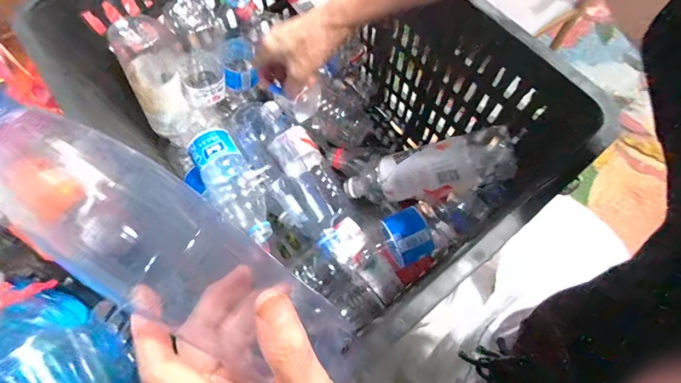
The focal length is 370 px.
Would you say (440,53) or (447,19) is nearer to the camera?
(447,19)

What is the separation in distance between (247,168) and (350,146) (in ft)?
0.53

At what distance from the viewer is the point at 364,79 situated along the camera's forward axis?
634 mm

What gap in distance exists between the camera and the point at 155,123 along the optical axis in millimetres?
549

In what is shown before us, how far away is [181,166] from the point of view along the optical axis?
59.6 centimetres

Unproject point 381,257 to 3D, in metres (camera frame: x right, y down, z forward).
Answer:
(0.053, 0.086, 0.482)

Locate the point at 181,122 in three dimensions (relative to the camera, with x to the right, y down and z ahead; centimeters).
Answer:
(-23.7, -10.3, 55.0)

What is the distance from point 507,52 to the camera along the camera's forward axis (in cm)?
37.0

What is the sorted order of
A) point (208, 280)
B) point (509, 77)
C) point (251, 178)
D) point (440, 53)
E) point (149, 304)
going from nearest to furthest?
point (149, 304)
point (208, 280)
point (509, 77)
point (440, 53)
point (251, 178)

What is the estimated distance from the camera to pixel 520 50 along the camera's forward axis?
0.35 meters

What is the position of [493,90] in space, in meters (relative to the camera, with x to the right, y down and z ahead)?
(0.173, -0.114, 0.418)

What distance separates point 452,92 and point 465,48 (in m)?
0.07

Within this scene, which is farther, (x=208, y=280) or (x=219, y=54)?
(x=219, y=54)

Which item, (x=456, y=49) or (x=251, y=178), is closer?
(x=456, y=49)

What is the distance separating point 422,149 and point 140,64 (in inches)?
15.65

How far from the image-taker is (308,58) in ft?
1.31

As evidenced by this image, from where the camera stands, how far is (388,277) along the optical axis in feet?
1.57

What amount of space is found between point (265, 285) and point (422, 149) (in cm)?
27.6

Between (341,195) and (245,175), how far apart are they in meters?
0.14

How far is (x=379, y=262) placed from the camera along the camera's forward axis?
48.0cm

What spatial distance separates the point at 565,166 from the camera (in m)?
0.37

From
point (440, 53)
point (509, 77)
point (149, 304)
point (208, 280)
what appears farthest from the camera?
point (440, 53)

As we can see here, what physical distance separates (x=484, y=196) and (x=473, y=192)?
0.042 feet
